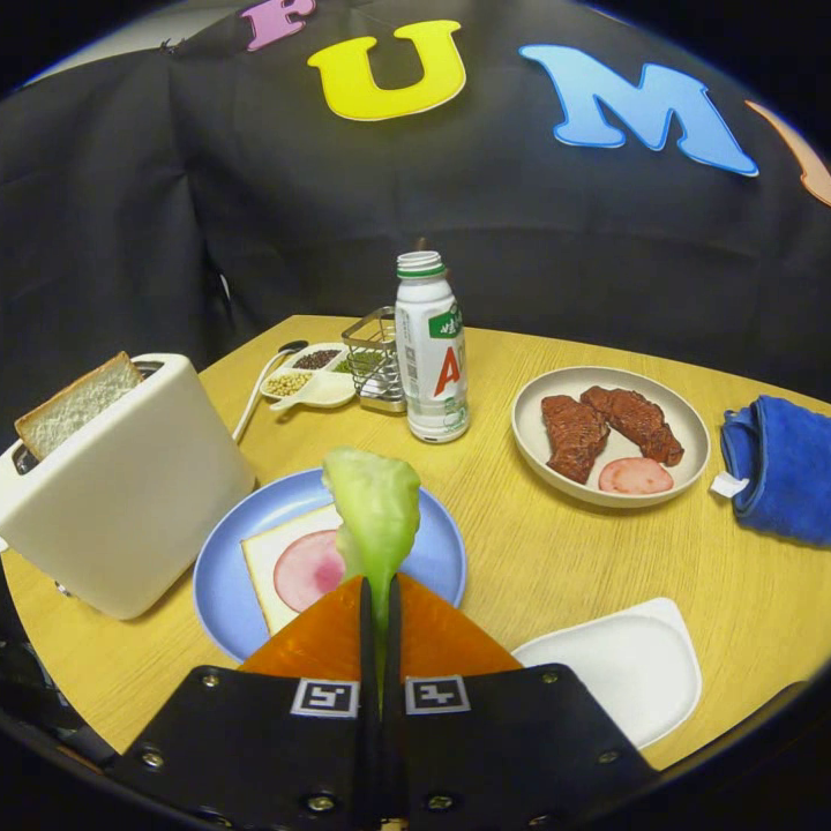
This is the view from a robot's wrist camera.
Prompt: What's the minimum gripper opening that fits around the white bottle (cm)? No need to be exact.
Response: Around 6 centimetres.

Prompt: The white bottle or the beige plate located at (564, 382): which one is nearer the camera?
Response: The white bottle.

